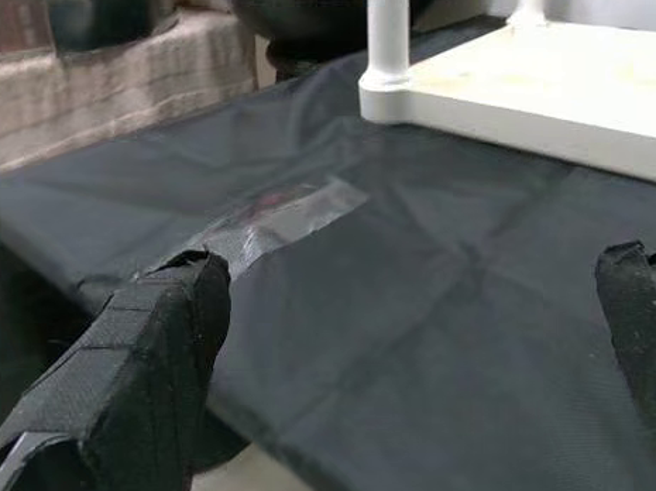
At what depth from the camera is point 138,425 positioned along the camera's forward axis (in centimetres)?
7.2

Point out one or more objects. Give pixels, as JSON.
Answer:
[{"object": "white table", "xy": [645, 98]}]

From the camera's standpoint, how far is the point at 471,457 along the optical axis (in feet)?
0.733

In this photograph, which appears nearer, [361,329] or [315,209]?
[361,329]

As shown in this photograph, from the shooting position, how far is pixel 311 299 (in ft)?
1.012

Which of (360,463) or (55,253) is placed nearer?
(360,463)

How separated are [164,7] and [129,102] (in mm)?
180

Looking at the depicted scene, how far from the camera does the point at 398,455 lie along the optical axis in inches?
8.93

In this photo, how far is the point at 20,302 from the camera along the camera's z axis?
49.5cm

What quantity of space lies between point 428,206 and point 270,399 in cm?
19.1

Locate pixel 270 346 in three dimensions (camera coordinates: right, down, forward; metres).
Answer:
(-0.027, 0.048, 0.280)

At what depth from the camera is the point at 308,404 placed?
25.0cm

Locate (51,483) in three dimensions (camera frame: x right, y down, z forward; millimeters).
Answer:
(-27, 23, 60)

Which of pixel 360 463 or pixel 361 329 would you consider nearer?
pixel 360 463

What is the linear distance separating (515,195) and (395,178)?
90 millimetres

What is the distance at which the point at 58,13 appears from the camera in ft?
2.504

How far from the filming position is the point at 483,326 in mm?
286

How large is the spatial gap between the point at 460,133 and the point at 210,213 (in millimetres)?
234
